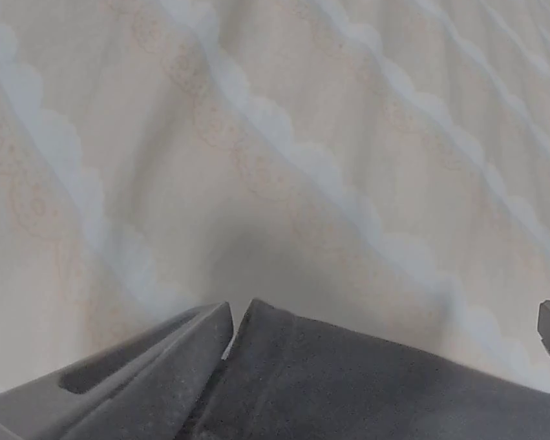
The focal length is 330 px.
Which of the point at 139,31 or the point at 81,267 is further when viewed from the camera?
the point at 139,31

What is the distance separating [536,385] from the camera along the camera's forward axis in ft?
0.462

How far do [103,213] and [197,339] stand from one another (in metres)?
0.057

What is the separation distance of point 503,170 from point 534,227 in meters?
0.041

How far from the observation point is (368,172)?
14.7cm

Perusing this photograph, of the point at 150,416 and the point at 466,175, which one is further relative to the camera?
the point at 466,175

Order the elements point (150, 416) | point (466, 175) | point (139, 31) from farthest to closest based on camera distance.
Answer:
point (466, 175) > point (139, 31) > point (150, 416)

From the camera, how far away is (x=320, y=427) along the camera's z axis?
4.36 inches

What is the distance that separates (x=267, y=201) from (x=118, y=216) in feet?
0.180

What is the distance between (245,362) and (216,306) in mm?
23

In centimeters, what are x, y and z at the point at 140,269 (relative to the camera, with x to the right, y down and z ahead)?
(-4.7, 1.8, 12.0)

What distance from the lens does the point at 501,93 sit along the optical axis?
0.598 feet

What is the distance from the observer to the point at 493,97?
179mm

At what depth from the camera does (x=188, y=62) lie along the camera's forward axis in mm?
137

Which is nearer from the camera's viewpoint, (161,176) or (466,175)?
(161,176)

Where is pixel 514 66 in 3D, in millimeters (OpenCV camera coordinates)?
(180, -115, 194)

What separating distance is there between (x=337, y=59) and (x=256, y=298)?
119 millimetres

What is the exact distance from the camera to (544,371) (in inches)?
5.66

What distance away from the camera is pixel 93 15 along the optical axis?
0.433ft

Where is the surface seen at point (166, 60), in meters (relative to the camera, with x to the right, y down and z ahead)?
(-0.049, -0.064, 0.135)

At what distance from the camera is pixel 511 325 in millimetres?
146

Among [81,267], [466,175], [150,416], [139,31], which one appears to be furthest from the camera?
[466,175]

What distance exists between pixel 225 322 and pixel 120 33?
0.407ft
